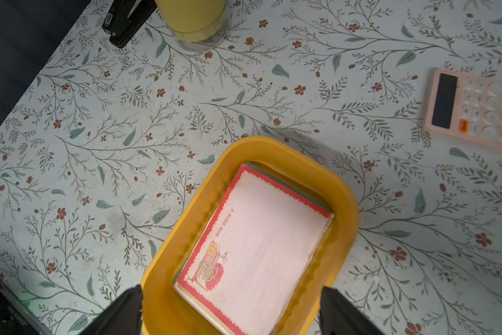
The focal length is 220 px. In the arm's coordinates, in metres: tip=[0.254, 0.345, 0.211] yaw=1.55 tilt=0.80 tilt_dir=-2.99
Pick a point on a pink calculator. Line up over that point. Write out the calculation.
Pink calculator: at (464, 99)
Going straight down, the gripper lands at: (260, 271)
Error right in the picture: about 0.268 m
Error up in the picture: about 0.197 m
Picture right, in the arm's axes = (cos(yaw), sin(yaw)) = (cos(1.55), sin(1.55)) = (0.021, 1.000)
Picture up, in the arm's axes = (-sin(yaw), cos(yaw)) = (-1.000, 0.021)
Move = error right * picture right + error up * picture up = 0.268 * (0.021, 1.000) + 0.197 * (-1.000, 0.021) = (-0.191, 0.272) m
Goal = tip + move = (0.254, 0.345) + (-0.191, 0.272) = (0.063, 0.617) m
Distance to move = sqrt((-0.191)^2 + 0.272^2) = 0.332 m
Lined up already (within 0.02 m)? 0.332 >= 0.02, so no
